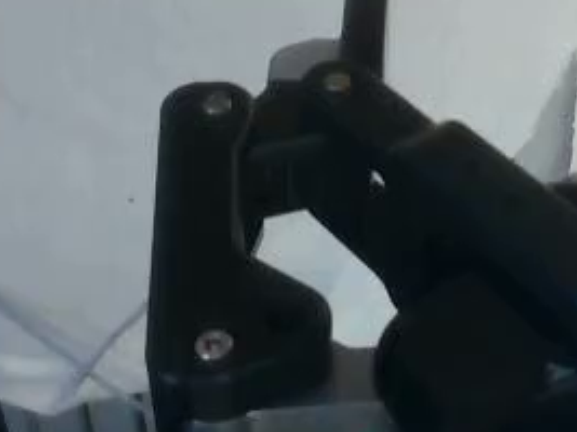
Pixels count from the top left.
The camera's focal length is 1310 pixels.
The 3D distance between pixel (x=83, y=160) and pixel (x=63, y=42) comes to 9 cm.
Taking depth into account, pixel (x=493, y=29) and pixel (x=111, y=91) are 22 cm apart.
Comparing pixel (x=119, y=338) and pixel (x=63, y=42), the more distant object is pixel (x=119, y=338).
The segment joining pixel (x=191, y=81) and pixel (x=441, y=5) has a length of 15 cm.
